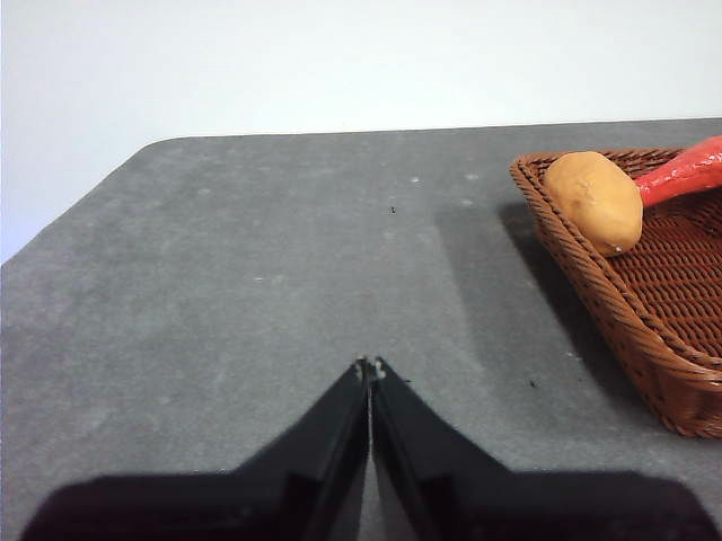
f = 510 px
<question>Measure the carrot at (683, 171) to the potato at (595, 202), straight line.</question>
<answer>The distance from the carrot at (683, 171) to the potato at (595, 202) is 0.104 meters.</answer>
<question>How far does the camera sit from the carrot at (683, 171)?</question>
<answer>Measured from the camera, the carrot at (683, 171) is 0.408 meters away.</answer>
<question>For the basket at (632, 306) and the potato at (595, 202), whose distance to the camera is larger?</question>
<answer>Depth comparison of the basket at (632, 306) and the potato at (595, 202): the farther is the potato.</answer>
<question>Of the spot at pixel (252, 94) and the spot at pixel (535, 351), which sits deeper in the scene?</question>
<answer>Of the spot at pixel (252, 94) and the spot at pixel (535, 351), the one farther from the camera is the spot at pixel (252, 94).</answer>
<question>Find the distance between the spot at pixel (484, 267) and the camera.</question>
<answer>The distance between the lens and the spot at pixel (484, 267) is 0.410 meters.</answer>
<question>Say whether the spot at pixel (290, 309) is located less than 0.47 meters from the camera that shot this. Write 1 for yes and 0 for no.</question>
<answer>1</answer>
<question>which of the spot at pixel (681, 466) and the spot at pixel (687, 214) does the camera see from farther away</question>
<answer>Looking at the spot at pixel (681, 466) and the spot at pixel (687, 214), the one further back is the spot at pixel (687, 214).</answer>
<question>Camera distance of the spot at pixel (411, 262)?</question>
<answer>The spot at pixel (411, 262) is at a depth of 0.420 meters.</answer>
